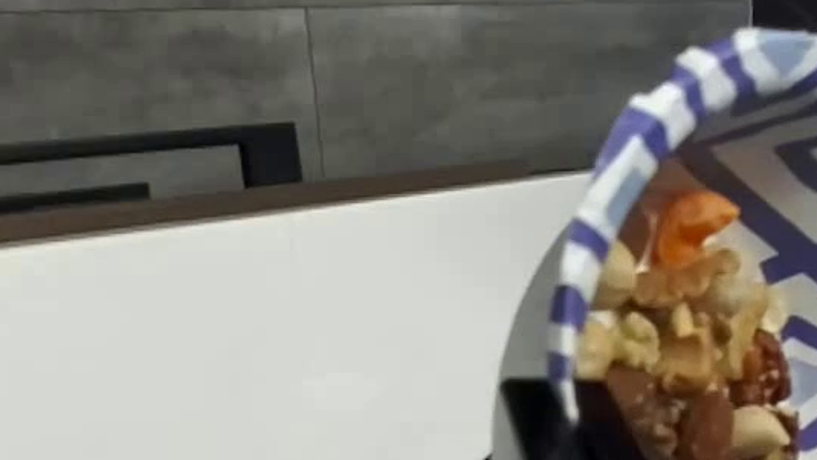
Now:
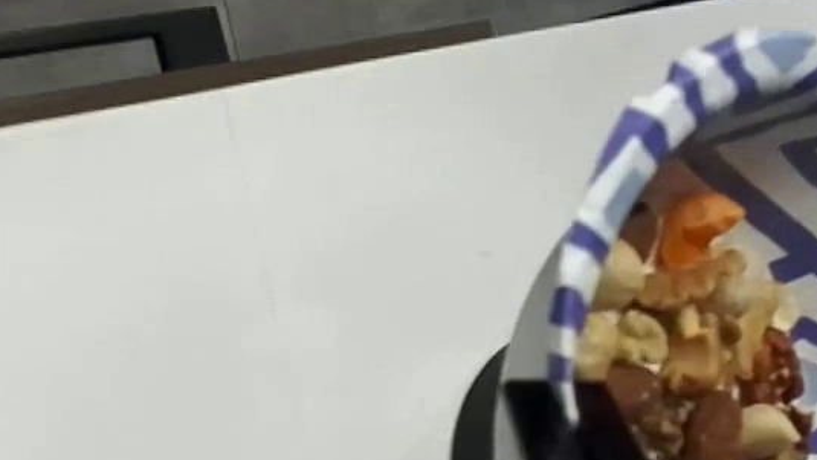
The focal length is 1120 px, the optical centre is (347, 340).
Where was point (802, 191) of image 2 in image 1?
moved
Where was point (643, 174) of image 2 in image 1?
moved
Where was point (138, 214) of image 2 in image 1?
[205, 313]
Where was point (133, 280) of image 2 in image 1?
[195, 365]
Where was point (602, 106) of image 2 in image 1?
hidden
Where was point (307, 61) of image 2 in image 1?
[361, 189]
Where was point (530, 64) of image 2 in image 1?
[552, 207]
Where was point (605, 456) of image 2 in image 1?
on the gripper
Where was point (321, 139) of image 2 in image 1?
[363, 261]
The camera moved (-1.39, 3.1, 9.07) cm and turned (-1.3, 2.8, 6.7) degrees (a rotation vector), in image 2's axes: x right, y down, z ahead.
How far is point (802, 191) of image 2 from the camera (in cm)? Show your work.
Match in image 1: it moved, so can't triangulate
Depth ≈ 20.5 cm
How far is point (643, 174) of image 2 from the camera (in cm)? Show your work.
Match in image 1: it moved, so can't triangulate
Depth ≈ 16.8 cm
